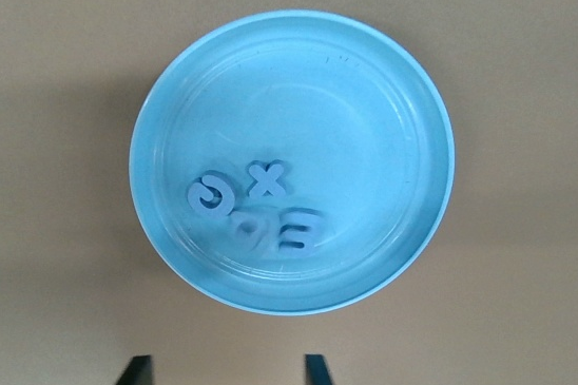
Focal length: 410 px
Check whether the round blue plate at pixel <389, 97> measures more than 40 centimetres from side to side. no
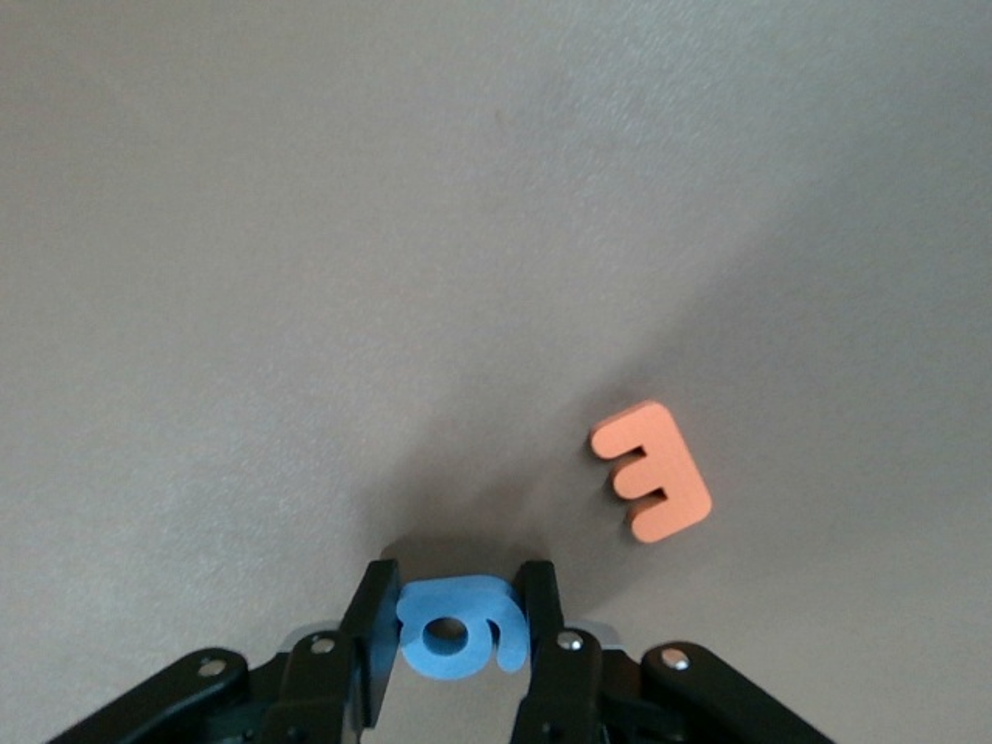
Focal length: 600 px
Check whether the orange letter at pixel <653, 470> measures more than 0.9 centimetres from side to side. yes
